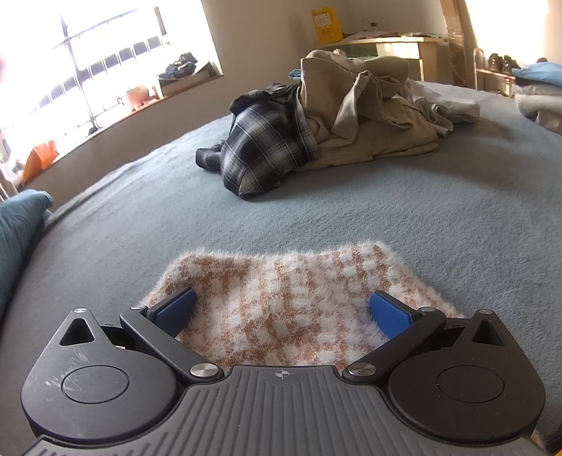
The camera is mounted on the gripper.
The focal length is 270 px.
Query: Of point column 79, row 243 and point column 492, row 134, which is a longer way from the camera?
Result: Point column 79, row 243.
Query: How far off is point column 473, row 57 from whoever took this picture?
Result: Approximately 101.3 cm.
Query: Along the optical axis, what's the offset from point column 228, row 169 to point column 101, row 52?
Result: Approximately 101.6 cm.
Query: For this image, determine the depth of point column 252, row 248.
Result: Approximately 26.1 cm.
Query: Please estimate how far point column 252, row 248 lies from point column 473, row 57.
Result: Approximately 173.1 cm.
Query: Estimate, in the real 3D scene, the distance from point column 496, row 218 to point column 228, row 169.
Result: Approximately 32.6 cm.
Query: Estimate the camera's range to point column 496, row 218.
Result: Approximately 19.9 cm.
